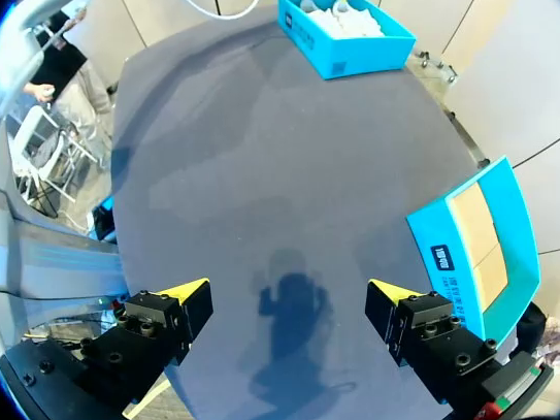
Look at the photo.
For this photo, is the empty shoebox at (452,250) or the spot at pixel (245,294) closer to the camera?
empty shoebox at (452,250)

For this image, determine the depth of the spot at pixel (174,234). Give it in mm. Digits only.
424

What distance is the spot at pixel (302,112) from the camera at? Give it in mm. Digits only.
481

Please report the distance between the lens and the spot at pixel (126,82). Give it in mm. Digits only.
562

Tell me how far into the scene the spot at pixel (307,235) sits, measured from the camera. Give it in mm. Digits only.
415

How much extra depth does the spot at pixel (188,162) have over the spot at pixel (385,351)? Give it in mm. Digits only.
112

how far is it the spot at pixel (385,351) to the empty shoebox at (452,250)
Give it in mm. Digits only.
251

